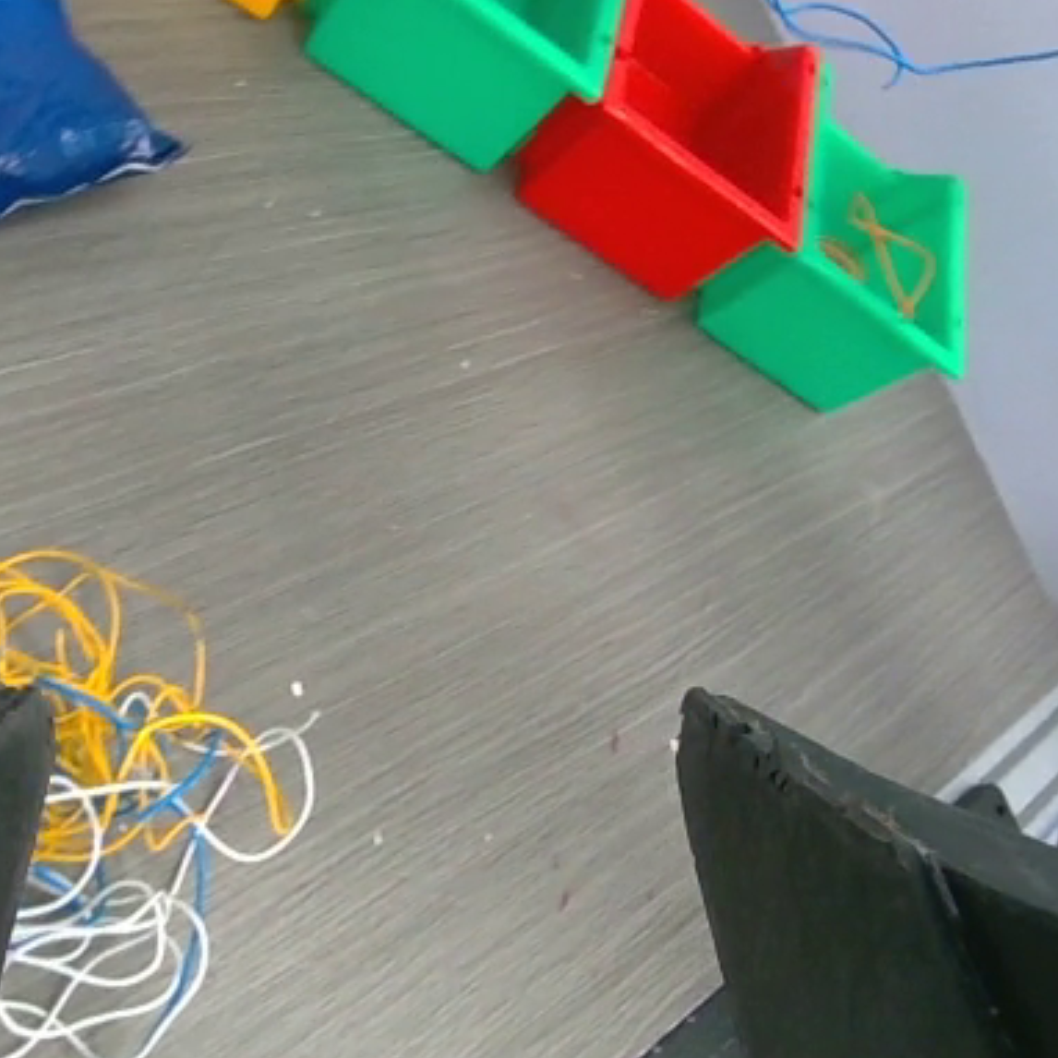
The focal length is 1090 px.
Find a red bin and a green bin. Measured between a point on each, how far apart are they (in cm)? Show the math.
Red bin: pixel (674, 173), depth ≈ 48.2 cm
Green bin: pixel (466, 18), depth ≈ 43.9 cm
Gap in the image plane ≈ 10.7 cm
Depth gap = 48.2 − 43.9 = 4.3 cm
Total distance = √(gap in the image plane² + depth gap²) = √(10.7² + 4.3²) = 11.5 cm
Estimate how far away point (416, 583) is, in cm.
43.7
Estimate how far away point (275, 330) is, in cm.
43.5
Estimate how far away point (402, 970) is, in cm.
38.9
